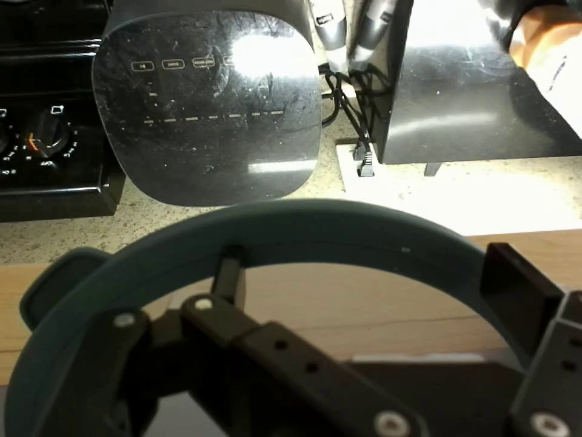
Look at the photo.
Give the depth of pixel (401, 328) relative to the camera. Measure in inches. Roughly 8.3 in.
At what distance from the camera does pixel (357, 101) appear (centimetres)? I'd estimate 72.5 cm.
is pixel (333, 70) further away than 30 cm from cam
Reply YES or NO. YES
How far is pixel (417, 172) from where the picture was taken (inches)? Pixel (417, 172) sits about 27.5 in away.
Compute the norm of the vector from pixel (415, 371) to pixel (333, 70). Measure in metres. Around 0.746 m, point to point.
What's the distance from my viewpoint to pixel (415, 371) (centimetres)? I'd estimate 9.2 cm.
